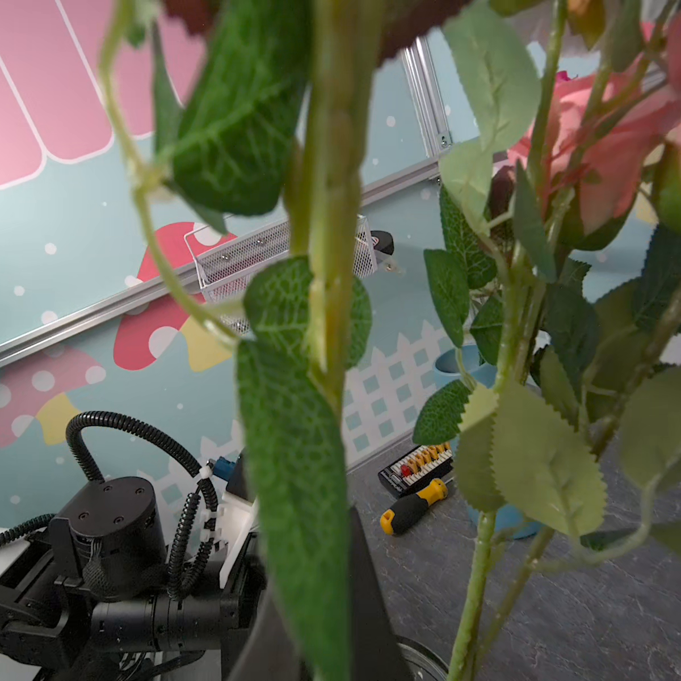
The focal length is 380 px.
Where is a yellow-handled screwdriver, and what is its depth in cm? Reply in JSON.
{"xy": [408, 509], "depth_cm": 53.1}
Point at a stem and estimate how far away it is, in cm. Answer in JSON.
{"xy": [479, 566], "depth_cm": 15.2}
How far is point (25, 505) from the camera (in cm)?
62.6
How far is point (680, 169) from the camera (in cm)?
9.7
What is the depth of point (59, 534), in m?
0.277
